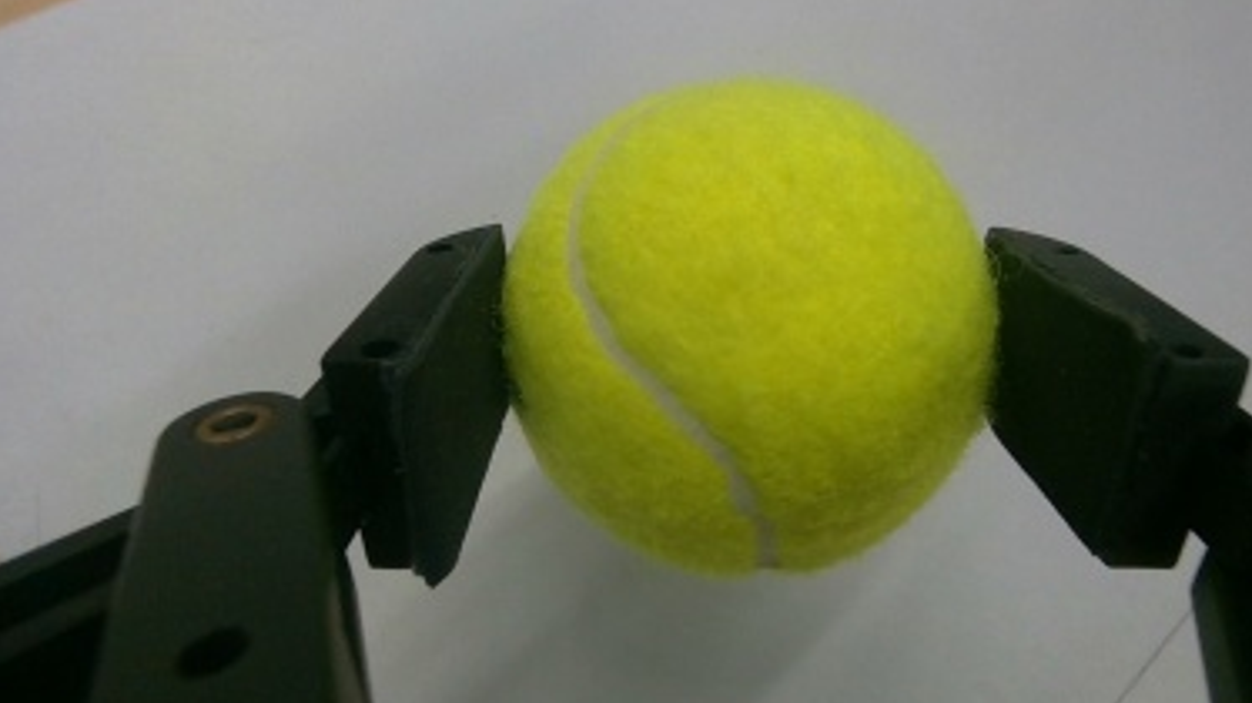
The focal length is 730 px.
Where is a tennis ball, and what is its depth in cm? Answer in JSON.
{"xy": [751, 299], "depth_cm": 8.4}
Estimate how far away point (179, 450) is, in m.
0.069
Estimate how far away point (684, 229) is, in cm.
8.6
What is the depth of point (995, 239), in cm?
10.6
